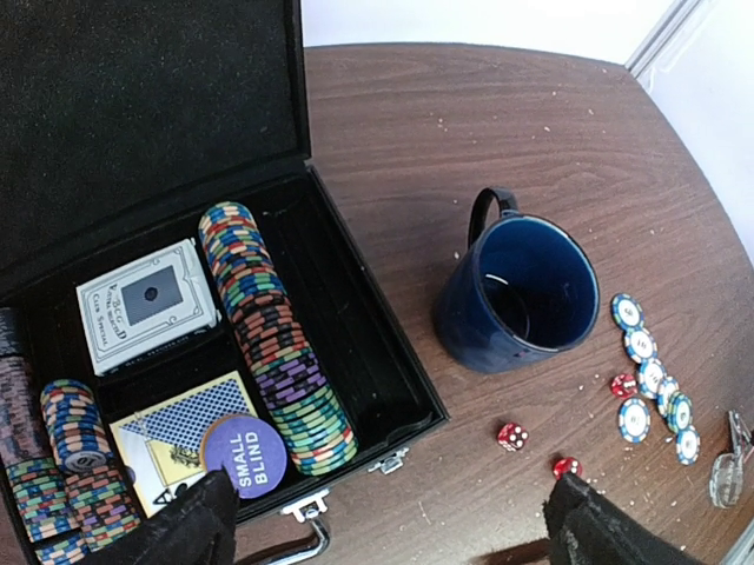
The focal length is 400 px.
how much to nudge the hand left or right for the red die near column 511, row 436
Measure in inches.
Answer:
Right: 3.4 in
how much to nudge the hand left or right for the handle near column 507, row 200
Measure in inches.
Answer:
Right: 3.0 in
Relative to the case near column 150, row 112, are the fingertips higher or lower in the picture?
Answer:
Lower
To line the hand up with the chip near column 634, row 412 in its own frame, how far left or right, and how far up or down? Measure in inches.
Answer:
Right: 8.5 in and down: 5.2 in
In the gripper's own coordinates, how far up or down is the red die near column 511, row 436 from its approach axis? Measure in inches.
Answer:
Down: 4.4 in
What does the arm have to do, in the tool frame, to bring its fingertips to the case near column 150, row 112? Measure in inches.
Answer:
Left: 5.9 in, up: 4.2 in and forward: 6.4 in
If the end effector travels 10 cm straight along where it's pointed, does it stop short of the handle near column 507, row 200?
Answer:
Yes
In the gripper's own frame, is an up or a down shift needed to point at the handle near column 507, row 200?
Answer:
Up
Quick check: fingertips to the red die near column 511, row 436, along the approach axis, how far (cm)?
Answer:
13.2 cm
